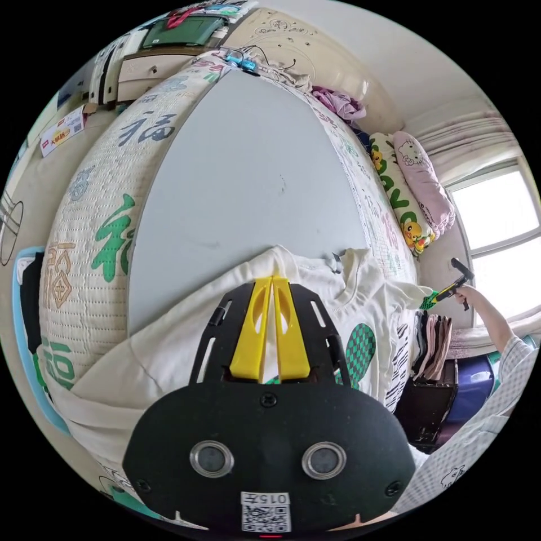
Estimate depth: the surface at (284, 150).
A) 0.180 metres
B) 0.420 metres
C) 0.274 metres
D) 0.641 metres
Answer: C
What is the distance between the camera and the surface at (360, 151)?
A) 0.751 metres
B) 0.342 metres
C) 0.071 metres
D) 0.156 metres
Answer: A
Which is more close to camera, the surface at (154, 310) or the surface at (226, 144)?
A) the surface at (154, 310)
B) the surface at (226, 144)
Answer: A
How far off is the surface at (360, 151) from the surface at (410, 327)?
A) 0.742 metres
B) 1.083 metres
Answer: B
